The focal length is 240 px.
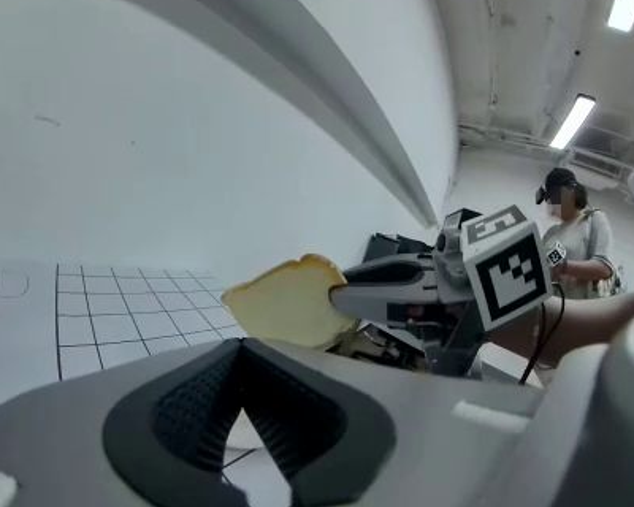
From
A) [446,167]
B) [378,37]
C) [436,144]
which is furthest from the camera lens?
[446,167]

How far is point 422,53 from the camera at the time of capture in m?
1.210

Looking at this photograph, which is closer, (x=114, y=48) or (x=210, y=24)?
(x=114, y=48)

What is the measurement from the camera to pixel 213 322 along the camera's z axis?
1.345ft

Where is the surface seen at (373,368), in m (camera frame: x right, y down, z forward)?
(0.020, 0.039, 0.081)

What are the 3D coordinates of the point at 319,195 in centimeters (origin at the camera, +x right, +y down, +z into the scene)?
(1.5, -23.2, 96.2)

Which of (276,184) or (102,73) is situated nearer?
(102,73)

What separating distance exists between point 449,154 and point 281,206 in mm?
2927

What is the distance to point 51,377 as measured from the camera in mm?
139

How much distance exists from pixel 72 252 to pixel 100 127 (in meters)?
0.264

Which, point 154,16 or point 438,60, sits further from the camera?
point 438,60

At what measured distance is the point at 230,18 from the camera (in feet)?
1.289

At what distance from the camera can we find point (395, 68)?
35.52 inches

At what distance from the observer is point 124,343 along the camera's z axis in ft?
0.820

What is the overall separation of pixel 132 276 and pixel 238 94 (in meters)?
0.518

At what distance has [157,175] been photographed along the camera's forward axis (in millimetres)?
417

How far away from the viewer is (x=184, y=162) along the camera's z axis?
0.458 meters

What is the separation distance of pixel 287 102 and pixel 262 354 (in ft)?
2.461

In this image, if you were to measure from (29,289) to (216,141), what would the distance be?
505 mm

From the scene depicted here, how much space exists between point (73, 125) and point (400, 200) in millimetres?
2046

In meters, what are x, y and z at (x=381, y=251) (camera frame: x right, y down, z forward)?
(0.421, -0.012, 1.622)

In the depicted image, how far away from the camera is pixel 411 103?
1175 mm

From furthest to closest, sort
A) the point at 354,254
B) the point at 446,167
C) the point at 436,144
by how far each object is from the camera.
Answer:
1. the point at 446,167
2. the point at 436,144
3. the point at 354,254
